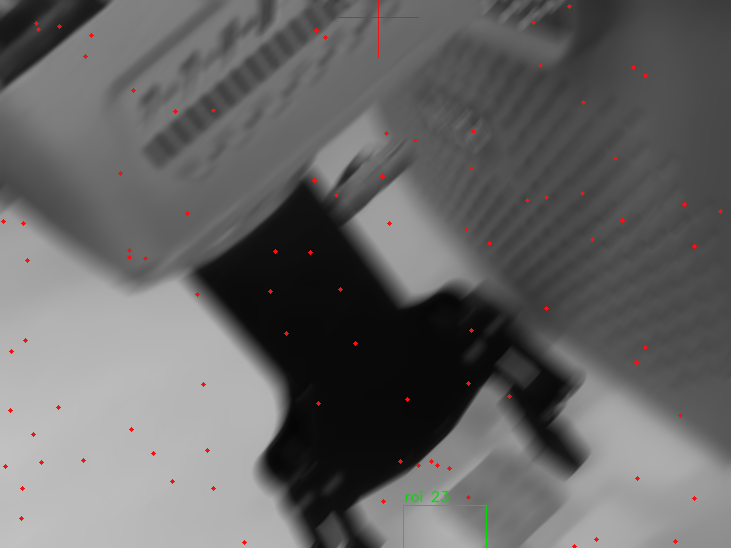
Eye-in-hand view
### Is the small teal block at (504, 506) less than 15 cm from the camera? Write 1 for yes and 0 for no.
0

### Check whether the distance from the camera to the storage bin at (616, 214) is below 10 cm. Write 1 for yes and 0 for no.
0

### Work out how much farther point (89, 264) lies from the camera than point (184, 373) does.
Around 12.1 cm deeper.

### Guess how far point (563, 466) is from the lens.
Roughly 31.8 cm.

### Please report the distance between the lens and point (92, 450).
Roughly 43.5 cm from the viewpoint.

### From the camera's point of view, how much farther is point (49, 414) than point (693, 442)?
Point (49, 414) is 14.9 cm farther back.

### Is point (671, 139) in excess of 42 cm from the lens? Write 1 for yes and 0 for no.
0

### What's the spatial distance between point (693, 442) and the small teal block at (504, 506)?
7.0 cm or so.

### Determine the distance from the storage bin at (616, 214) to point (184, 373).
I get 26.0 cm.

